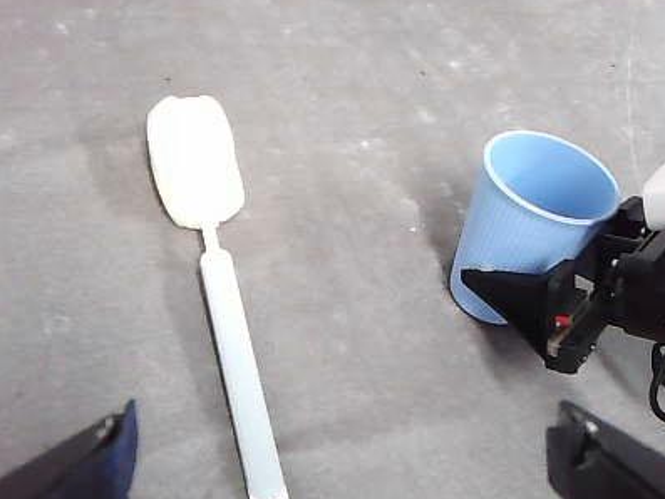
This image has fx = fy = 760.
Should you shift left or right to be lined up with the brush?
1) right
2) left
2
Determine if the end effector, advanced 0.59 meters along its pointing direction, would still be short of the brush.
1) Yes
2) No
2
